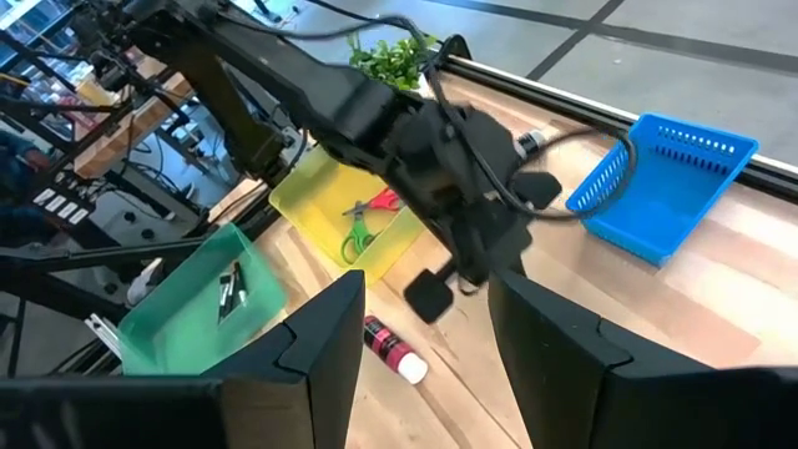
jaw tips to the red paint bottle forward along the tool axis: 27.3 cm
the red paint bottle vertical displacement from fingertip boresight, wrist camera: Down 24.8 cm
